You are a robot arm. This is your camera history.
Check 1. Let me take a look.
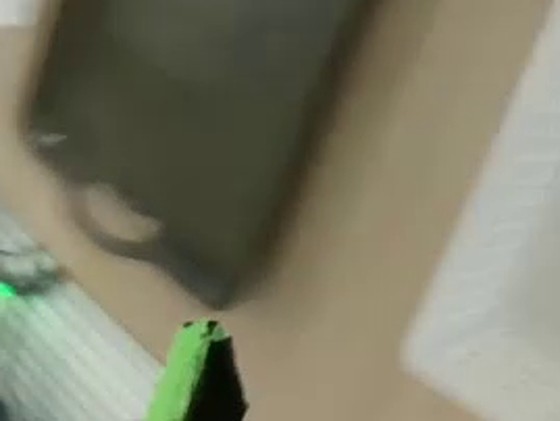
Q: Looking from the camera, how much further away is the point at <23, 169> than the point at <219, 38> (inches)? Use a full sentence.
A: Behind the point at <219, 38>, at a greater camera distance, sits the point at <23, 169>, by 6.7 inches.
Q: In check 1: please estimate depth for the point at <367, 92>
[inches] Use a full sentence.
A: Relative to the camera, the point at <367, 92> sits at a depth of 17.0 inches.
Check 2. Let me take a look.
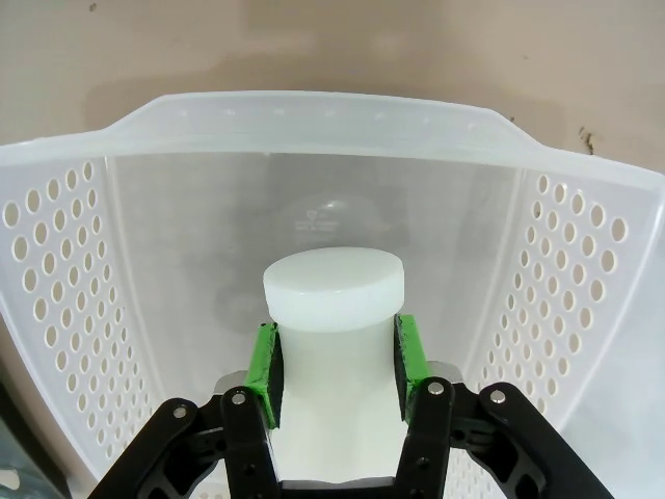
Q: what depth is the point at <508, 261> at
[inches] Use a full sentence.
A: The camera is separated from the point at <508, 261> by 6.7 inches.
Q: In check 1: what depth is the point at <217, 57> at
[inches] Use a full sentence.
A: The distance between the camera and the point at <217, 57> comes out to 19.7 inches.
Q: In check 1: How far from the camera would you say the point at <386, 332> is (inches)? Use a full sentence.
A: The camera is separated from the point at <386, 332> by 17.1 inches.
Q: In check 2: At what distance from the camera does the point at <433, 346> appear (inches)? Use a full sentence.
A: The distance between the camera and the point at <433, 346> comes out to 7.8 inches.
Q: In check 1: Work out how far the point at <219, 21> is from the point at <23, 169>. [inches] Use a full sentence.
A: The point at <23, 169> lies at a distance from the point at <219, 21> of about 10.8 inches.
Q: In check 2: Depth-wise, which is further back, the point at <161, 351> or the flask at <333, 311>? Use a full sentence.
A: Of the point at <161, 351> and the flask at <333, 311>, the one farther from the camera is the point at <161, 351>.
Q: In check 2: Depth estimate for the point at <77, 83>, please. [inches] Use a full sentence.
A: The point at <77, 83> appears at a camera distance of 4.8 inches.
